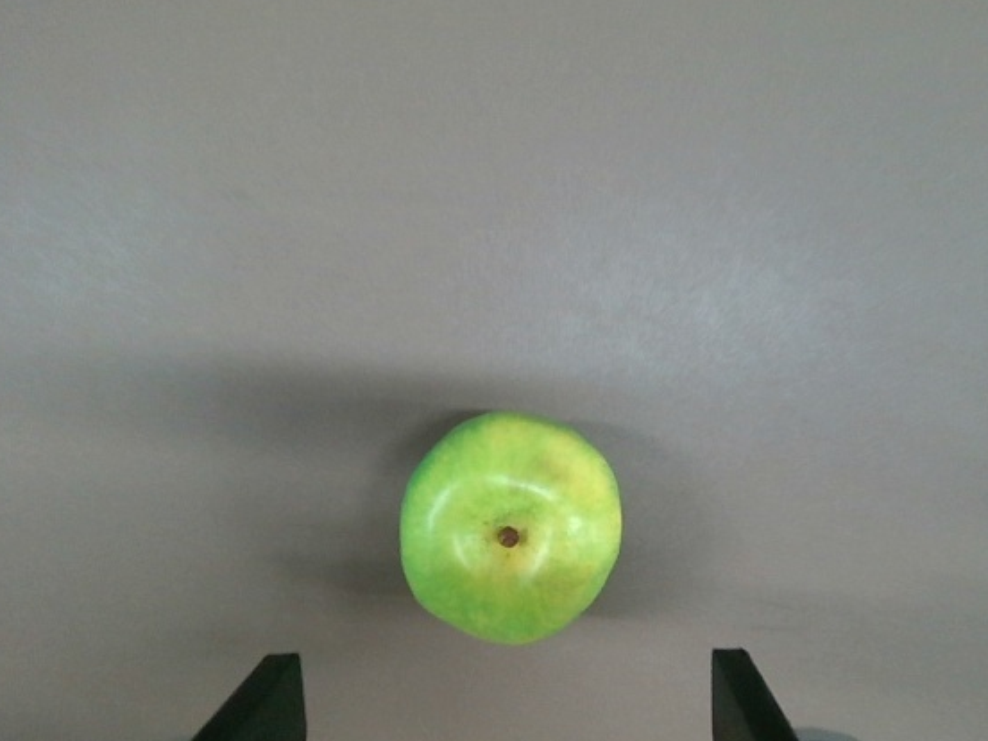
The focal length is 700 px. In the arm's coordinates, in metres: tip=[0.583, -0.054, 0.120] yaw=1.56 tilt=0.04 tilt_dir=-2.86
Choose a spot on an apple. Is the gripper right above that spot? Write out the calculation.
Apple: at (509, 527)
Where the gripper would land: (520, 585)
Error right in the image ≈ -0.003 m
Error up in the image ≈ 0.019 m
Image right, in the arm's axes = (cos(yaw), sin(yaw)) = (cos(1.56), sin(1.56)) = (0.011, 1.000)
Image up, in the arm's axes = (-sin(yaw), cos(yaw)) = (-1.000, 0.011)
Move = error right × image right + error up × image up = -0.003 × (0.011, 1.000) + 0.019 × (-1.000, 0.011) = (-0.019, -0.003) m
Goal = tip + move = (0.583, -0.054) + (-0.019, -0.003) = (0.564, -0.057) m
Length of the move = √((-0.019)² + (-0.003)²) = 0.019 m
Lined up (within 0.02 m)? 0.019 < 0.02, so yes
